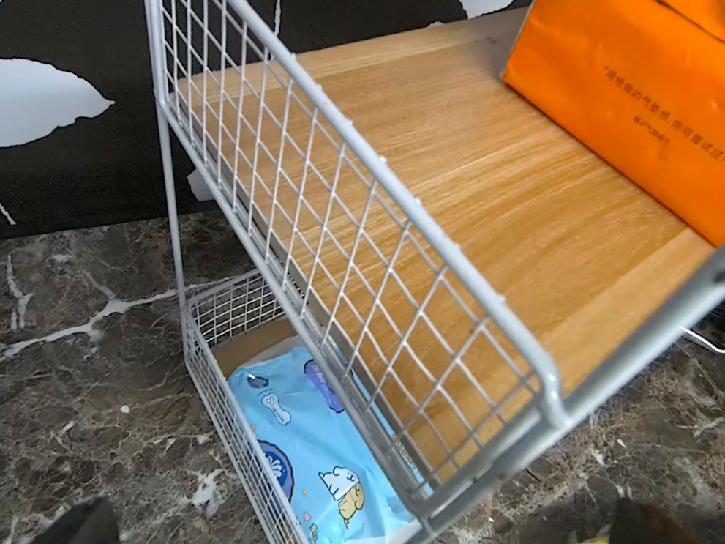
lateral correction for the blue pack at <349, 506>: left by 15 millimeters
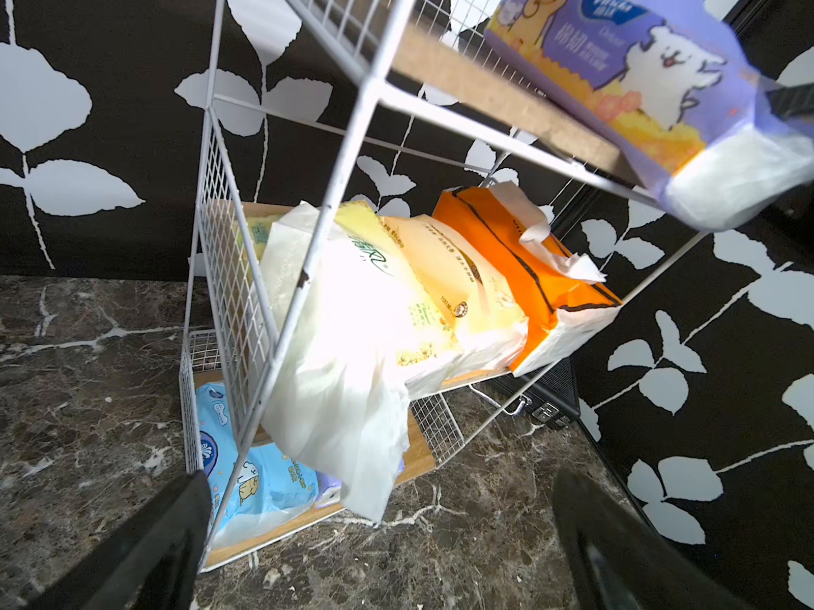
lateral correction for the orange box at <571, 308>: right by 137 millimeters
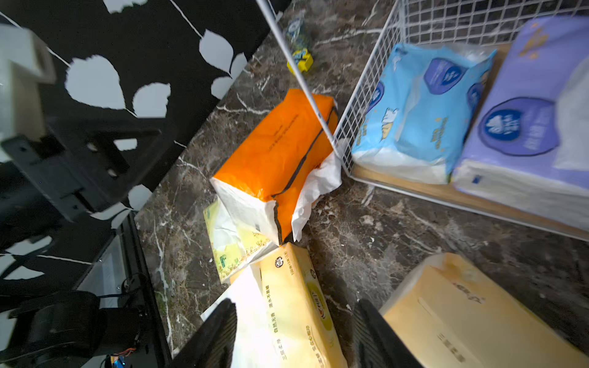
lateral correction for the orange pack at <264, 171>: left by 30 millimeters
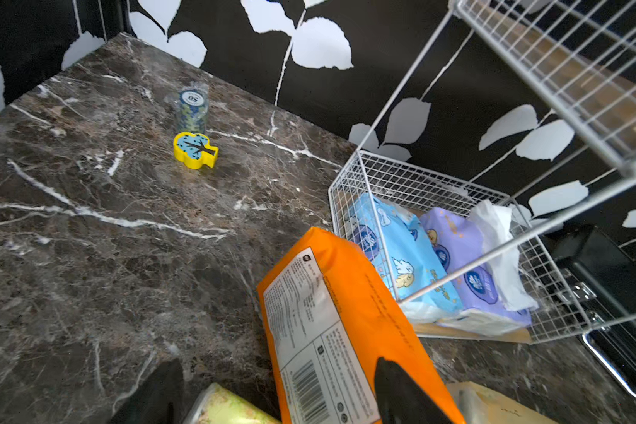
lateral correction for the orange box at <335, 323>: right by 37 millimeters
